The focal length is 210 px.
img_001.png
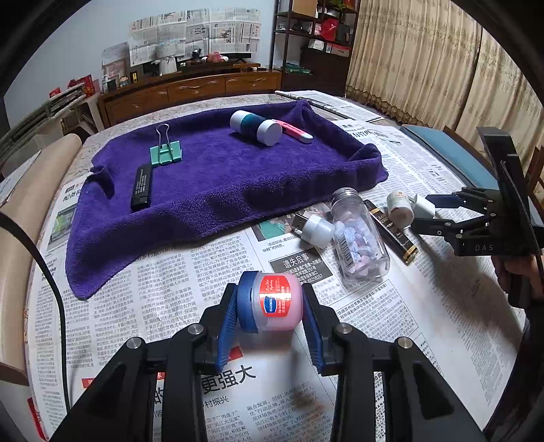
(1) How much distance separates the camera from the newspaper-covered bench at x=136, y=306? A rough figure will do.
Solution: about 13cm
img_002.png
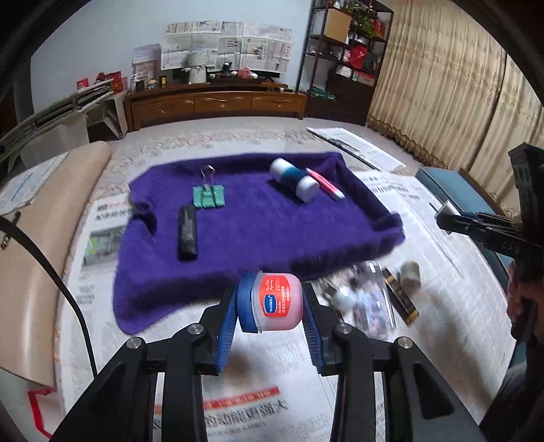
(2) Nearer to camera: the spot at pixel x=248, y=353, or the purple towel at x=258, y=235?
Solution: the spot at pixel x=248, y=353
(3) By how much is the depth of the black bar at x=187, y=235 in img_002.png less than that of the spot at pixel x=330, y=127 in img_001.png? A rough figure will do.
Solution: 5cm
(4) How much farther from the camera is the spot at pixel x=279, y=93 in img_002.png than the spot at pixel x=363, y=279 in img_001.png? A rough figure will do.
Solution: 161cm
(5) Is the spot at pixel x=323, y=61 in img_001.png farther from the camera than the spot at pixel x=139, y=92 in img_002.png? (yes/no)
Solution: yes
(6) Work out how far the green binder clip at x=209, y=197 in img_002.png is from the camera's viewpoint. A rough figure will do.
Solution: about 27cm
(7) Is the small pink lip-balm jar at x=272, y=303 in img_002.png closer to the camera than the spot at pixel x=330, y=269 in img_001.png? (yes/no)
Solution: yes
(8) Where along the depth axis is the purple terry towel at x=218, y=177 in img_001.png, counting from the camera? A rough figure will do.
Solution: about 22cm
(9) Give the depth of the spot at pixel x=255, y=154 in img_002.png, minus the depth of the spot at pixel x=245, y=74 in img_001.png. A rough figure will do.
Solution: -128cm
